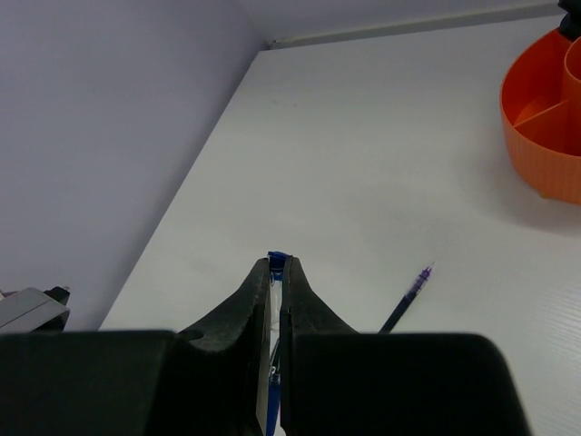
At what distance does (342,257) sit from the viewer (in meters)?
0.425

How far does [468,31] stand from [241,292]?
1.731ft

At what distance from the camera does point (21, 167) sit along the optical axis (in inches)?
20.17

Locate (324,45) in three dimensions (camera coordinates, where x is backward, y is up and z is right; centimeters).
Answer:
(-64.0, 31.3, 5.8)

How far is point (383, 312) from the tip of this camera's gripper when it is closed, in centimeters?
25.4

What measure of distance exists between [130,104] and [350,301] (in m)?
0.488

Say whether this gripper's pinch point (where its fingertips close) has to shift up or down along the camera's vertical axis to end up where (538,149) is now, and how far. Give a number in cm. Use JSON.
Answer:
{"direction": "up", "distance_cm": 7.4}

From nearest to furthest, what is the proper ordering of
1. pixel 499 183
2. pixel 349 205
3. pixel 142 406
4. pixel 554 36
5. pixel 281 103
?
1. pixel 142 406
2. pixel 554 36
3. pixel 499 183
4. pixel 349 205
5. pixel 281 103

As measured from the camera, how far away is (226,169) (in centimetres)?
62.5

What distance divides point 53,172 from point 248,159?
0.299 m

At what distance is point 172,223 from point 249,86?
30.9 cm

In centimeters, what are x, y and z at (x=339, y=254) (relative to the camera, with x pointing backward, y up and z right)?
(-42.8, -4.1, 5.6)

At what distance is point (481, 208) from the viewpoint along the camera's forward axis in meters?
0.364

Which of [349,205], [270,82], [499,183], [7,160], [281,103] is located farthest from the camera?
[270,82]

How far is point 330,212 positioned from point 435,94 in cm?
20.2

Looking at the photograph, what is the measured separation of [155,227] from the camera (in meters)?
0.682

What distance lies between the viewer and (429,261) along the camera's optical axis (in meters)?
0.368

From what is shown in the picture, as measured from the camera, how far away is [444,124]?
432 mm

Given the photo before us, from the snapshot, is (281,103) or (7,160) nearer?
(7,160)

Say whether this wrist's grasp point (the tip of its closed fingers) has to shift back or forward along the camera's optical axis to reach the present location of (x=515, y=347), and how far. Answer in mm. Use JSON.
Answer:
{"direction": "forward", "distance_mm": 149}

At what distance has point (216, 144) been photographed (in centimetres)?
67.6

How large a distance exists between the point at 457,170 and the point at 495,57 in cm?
16.3

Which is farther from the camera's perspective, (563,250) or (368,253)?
(368,253)

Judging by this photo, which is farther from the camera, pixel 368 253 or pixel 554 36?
pixel 368 253

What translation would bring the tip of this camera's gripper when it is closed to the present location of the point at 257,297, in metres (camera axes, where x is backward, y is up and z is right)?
(0.048, -0.002, -0.005)

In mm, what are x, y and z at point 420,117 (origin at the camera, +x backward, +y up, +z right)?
(-455, 131, 163)

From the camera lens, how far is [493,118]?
40.1cm
